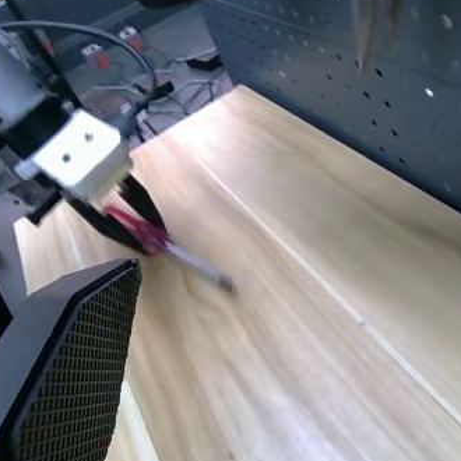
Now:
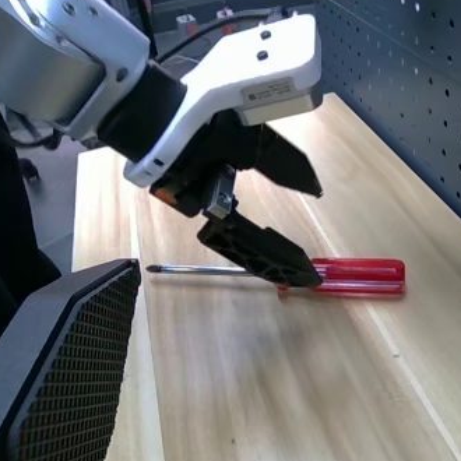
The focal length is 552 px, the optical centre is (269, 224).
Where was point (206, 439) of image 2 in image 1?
out of view
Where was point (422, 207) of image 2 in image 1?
[351, 171]
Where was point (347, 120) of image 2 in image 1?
[260, 108]
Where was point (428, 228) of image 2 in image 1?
[361, 190]
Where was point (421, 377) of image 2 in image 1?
[389, 336]
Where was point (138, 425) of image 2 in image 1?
out of view
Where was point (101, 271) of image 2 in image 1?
on the gripper
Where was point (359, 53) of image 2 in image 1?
[251, 41]
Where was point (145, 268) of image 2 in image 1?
hidden
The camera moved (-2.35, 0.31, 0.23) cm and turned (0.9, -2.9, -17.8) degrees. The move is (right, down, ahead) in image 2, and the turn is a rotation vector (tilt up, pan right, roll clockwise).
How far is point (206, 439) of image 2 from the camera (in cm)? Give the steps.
Match in image 1: out of view, so can't triangulate
Depth: about 28.8 cm
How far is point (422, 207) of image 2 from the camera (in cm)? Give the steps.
Match in image 1: (351, 171)
Lens distortion: small
With the camera's turn undone = (351, 171) rotated by (-0.9, 2.9, 17.8) degrees = (390, 211)
Disparity in x = 390 - 422 = -32 px
Pixels from centre = 390 - 269 = 121 px
Depth = (focal length * move right - pixels from centre * move ahead) / disparity = (552 * (-2.35) - 121 * 0.23) / (-32) = (-1297.2 - 27.83) / (-32) = -1325.03 / (-32) = 41.4 cm
